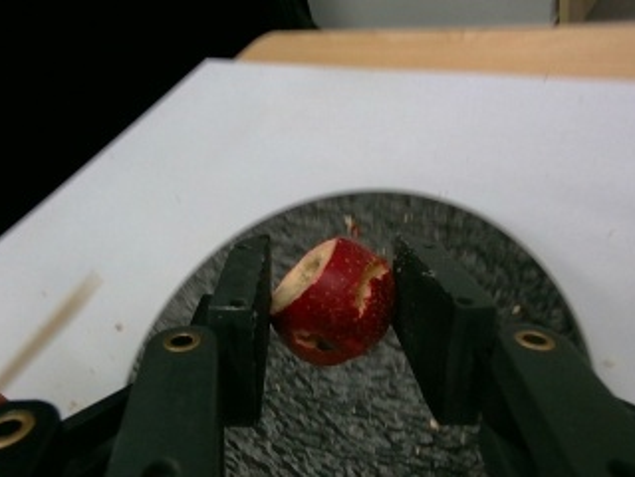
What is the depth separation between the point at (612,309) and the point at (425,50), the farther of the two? 7.6 inches.
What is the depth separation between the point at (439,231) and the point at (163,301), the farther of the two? 2.8 inches.
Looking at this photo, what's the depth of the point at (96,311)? 12.0 inches.
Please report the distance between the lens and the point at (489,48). 13.7 inches.
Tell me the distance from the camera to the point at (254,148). 14.3 inches.
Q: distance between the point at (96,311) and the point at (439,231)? 9.7 inches.
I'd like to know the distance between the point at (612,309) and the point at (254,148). 10.8 inches.
